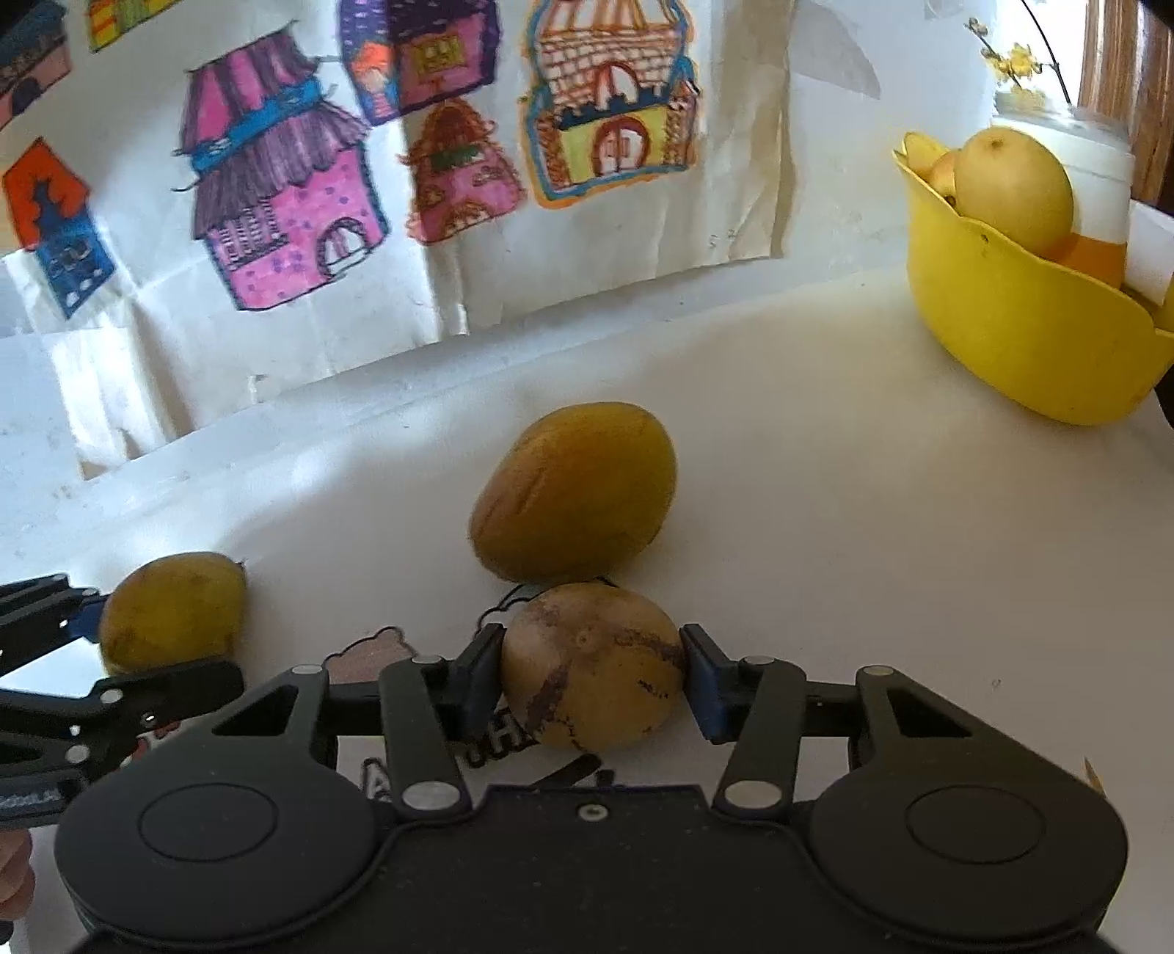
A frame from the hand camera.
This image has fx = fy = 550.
### Which is the far one, the small fruit seen at (181, 607) or the round brown mottled fruit seen at (593, 660)?
(A) the round brown mottled fruit
(B) the small fruit
B

### I'd like the distance from the camera to the yellow bowl seen at (1045, 332).
(A) 2.1 inches
(B) 1.2 inches
(C) 6.7 inches
(D) 3.7 inches
C

### Ignore everything else; how wide is the round brown mottled fruit seen at (593, 660)?
(A) 1.6 inches
(B) 3.5 inches
A

### I need the width of the mango seen at (580, 494).
(A) 4.0 inches
(B) 2.8 inches
(C) 2.0 inches
C

